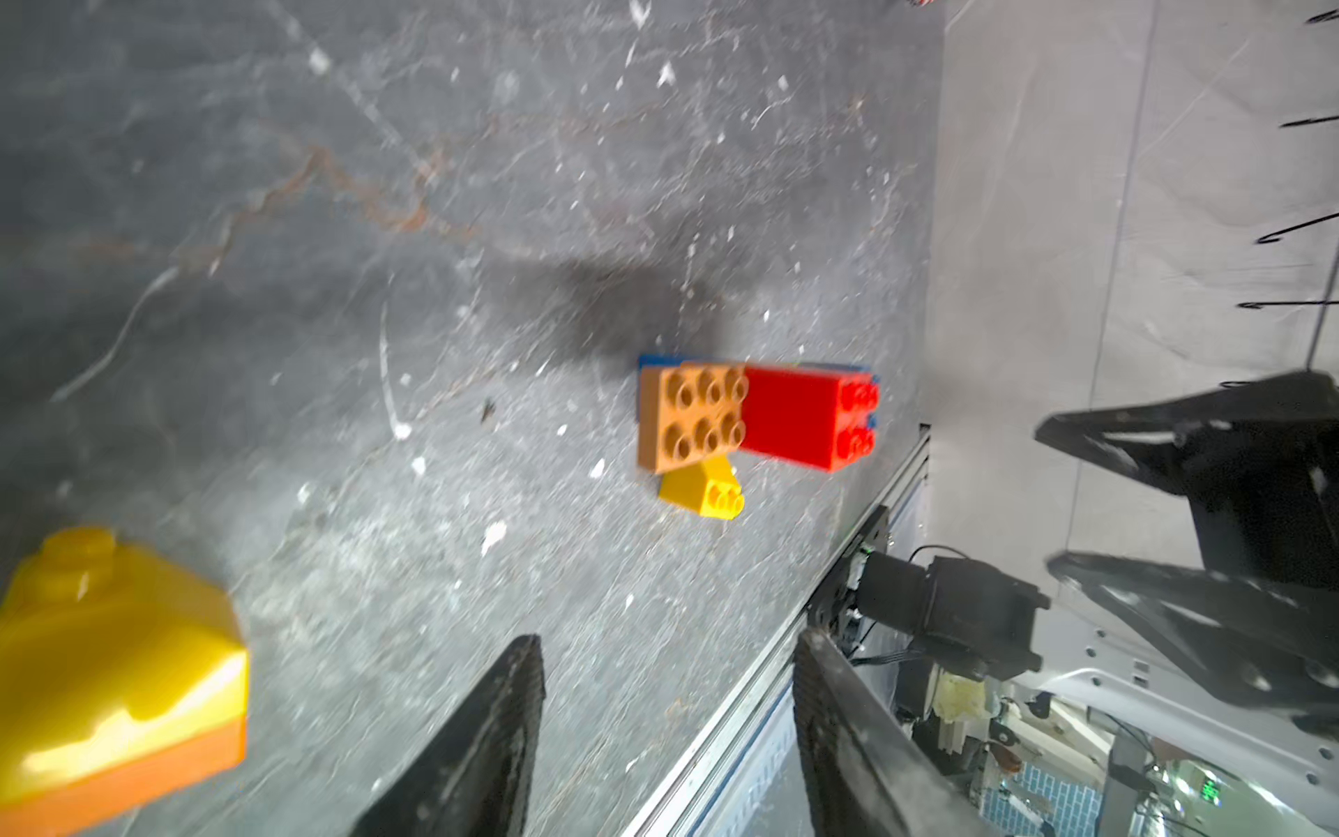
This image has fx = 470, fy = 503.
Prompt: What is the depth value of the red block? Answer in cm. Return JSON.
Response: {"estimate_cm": 16.3}

